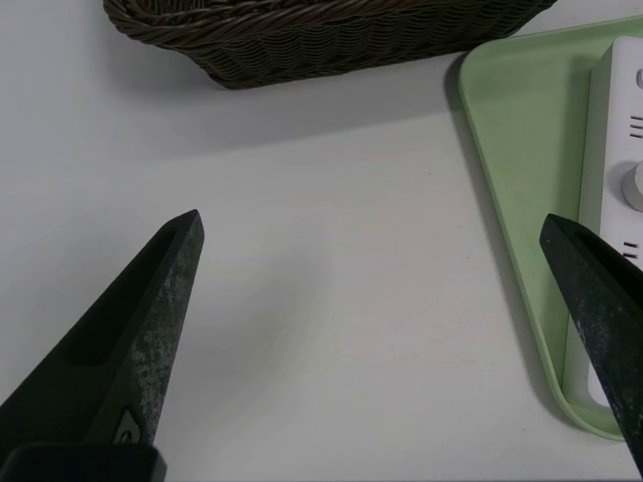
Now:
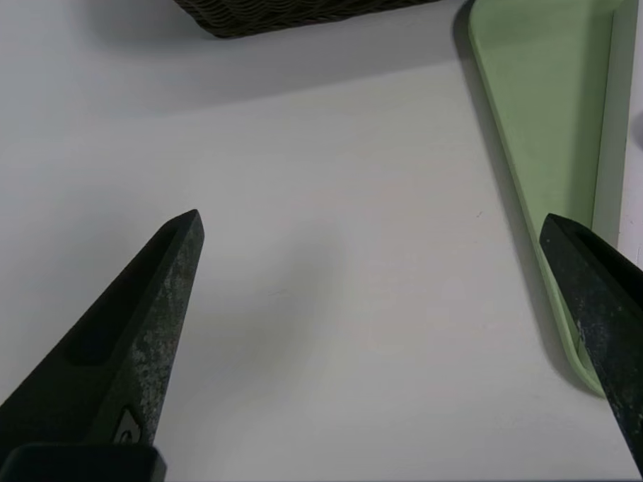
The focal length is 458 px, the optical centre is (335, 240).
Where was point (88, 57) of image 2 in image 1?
[107, 105]
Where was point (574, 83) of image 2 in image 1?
[556, 134]
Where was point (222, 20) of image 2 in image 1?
[233, 75]
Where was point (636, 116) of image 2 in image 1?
[611, 167]
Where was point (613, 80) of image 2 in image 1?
[591, 133]
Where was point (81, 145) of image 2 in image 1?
[99, 186]
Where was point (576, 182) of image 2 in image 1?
hidden
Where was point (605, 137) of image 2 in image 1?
[584, 185]
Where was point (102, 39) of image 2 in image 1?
[121, 89]
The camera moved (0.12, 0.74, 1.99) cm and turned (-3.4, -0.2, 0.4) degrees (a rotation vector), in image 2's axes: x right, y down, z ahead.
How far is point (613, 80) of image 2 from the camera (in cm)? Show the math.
In image 1: (591, 133)
Lens distortion: small
Without the rotation = (591, 133) rotated by (3.4, 0.2, -0.4) degrees = (596, 102)
Parallax in y = 102 − 80 = 22 px
Pixels from centre = 102 − 240 = -138 px
Depth = (focal length × move down − pixels from centre × move ahead) / parallax = (458 × 0.74 − (-138) × 1.99) / 22 = (338.92 − (-274.62)) / 22 = 613.54 / 22 = 27.9 cm
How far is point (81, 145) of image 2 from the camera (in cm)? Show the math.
In image 1: (99, 186)
Lens distortion: small
Without the rotation = (99, 186) rotated by (3.4, 0.2, -0.4) degrees = (99, 160)
Parallax in x = 99 − 81 = 18 px
Pixels from centre = 99 − 335 = -236 px
Depth = (focal length × move right − pixels from centre × move ahead) / parallax = (458 × 0.12 − (-236) × 1.99) / 18 = (54.96 − (-469.64)) / 18 = 524.6 / 18 = 29.1 cm
